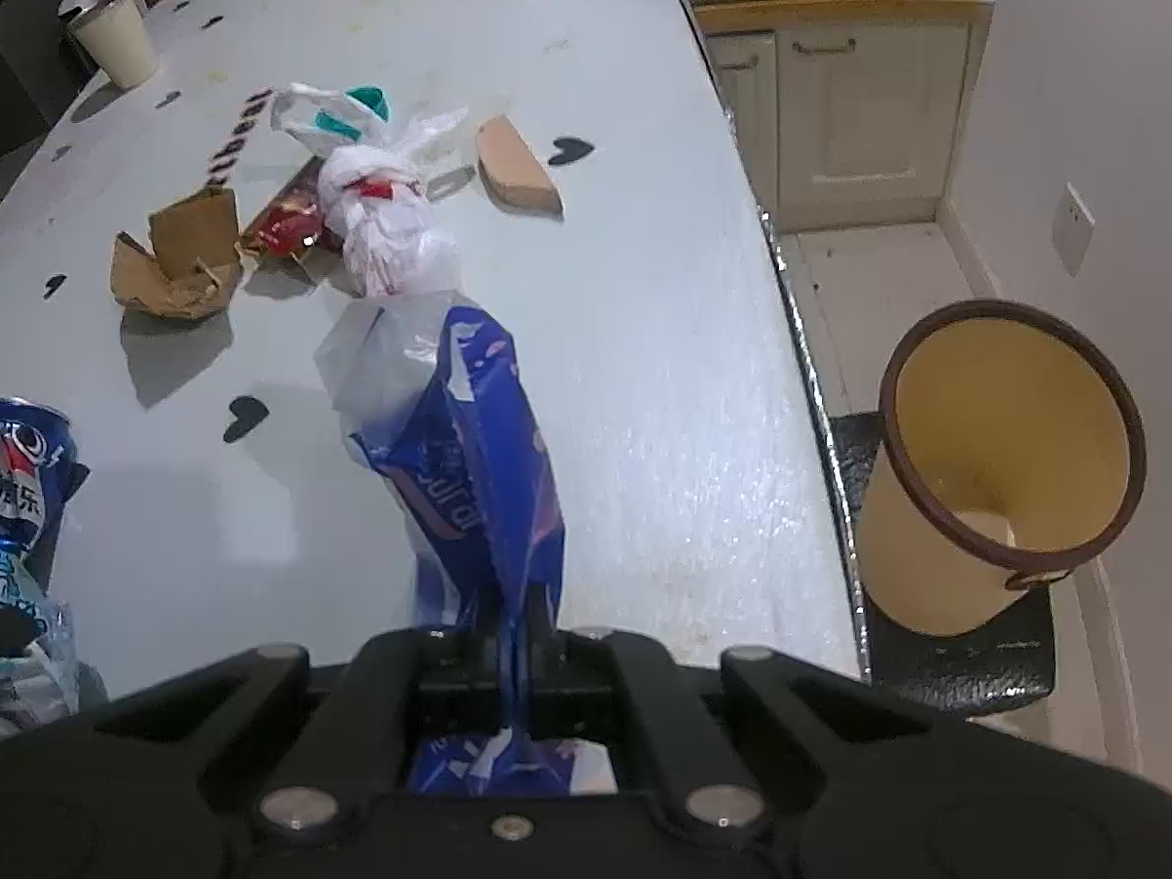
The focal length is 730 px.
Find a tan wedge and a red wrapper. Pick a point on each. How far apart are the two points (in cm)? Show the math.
Tan wedge: at (517, 181), depth ≈ 35.8 cm
Red wrapper: at (288, 225), depth ≈ 36.4 cm
Offset in the image plane ≈ 12.3 cm
Depth offset = 36.4 - 35.8 = 0.6 cm
Total distance = √(offset in the image plane² + depth offset²) = √(12.3² + 0.6²) = 12.3 cm
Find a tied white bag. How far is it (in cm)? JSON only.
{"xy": [385, 230], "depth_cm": 31.1}
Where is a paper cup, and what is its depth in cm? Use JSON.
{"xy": [112, 30], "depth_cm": 59.6}
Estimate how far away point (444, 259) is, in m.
0.288
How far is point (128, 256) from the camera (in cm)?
38.3
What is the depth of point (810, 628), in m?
0.218
